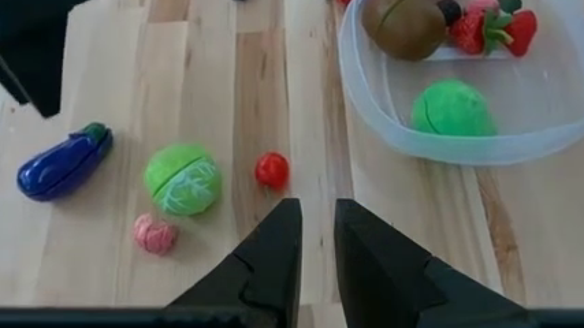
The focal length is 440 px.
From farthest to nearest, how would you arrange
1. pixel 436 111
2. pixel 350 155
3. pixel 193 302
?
1. pixel 350 155
2. pixel 436 111
3. pixel 193 302

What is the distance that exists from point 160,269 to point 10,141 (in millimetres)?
170

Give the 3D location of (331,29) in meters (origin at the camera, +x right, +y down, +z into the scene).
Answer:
(0.034, -0.116, 0.375)

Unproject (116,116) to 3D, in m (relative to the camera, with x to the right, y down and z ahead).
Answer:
(-0.141, -0.038, 0.352)

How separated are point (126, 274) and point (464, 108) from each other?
10.01 inches

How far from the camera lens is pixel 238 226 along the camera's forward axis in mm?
311

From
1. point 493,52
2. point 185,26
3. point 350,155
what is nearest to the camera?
point 350,155

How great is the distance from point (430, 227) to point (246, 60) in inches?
7.68

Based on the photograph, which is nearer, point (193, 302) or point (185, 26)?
point (193, 302)

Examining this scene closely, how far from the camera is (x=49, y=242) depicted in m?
0.31

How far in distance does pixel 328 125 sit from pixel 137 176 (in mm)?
149

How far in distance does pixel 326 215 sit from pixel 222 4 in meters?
0.22

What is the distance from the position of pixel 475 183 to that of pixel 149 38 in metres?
0.29

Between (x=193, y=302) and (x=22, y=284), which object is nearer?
(x=193, y=302)

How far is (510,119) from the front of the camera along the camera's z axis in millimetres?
331

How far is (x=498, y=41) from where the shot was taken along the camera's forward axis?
1.153 feet

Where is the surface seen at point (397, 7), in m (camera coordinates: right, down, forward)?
(0.081, -0.121, 0.338)

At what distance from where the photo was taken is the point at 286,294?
0.06 meters

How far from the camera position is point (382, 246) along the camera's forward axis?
80 millimetres

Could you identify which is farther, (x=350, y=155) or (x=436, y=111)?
(x=350, y=155)

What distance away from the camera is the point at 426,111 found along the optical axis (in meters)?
0.31

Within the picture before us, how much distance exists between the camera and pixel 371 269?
78mm

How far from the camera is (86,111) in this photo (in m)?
0.36
